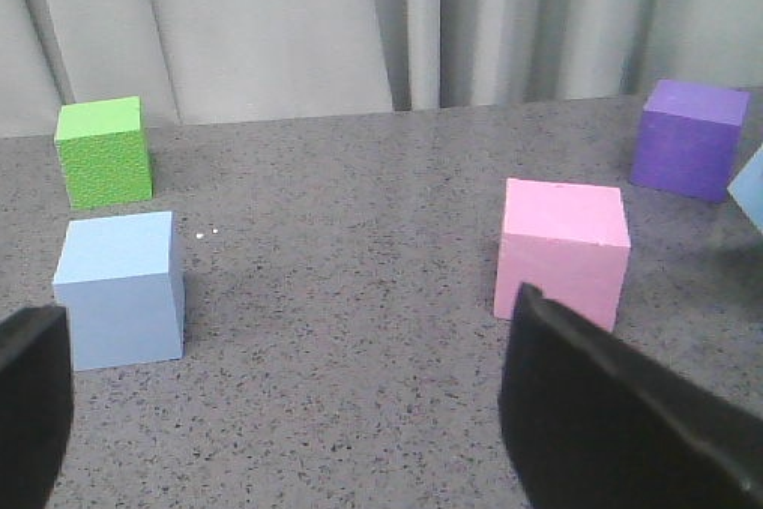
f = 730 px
1. To slide the green cube at 99,137 horizontally in the image until it touches the purple cube at 691,125, which way does the green cube at 99,137 move, right or left?
A. left
B. right
B
2. On which side should I place a label so it sits over the green cube at 99,137, left or right?
A. right
B. left
B
